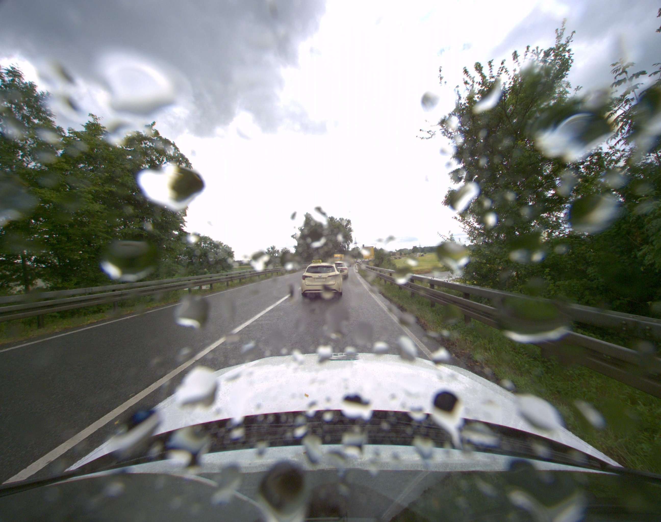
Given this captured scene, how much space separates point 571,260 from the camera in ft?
18.5

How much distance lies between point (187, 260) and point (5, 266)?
3587cm

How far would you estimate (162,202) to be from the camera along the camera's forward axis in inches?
465

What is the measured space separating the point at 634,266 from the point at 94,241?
1579 cm

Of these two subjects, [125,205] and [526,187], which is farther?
[125,205]

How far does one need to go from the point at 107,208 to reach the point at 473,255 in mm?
13809

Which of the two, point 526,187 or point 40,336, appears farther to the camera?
point 526,187

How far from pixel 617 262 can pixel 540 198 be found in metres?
4.88

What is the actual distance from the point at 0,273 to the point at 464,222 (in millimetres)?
20246

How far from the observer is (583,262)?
19.4 feet

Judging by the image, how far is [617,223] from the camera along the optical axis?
15.6 feet

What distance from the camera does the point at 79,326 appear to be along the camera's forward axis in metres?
6.08

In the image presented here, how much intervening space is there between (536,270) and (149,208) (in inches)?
610

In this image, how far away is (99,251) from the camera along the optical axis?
10558 mm

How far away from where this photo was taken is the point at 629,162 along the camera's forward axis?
4074mm

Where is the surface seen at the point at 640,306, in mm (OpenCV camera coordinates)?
(5737, 874, 4646)

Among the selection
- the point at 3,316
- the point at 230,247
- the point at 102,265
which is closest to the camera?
the point at 3,316

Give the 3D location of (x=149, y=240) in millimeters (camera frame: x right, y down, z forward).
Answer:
(-9795, -999, 13016)

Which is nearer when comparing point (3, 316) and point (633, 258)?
point (633, 258)

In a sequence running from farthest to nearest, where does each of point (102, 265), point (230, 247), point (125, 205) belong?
1. point (230, 247)
2. point (125, 205)
3. point (102, 265)

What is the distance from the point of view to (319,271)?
9.99 m

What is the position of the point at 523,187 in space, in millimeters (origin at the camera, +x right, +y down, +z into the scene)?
(5836, -2215, 7668)

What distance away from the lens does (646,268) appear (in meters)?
4.24
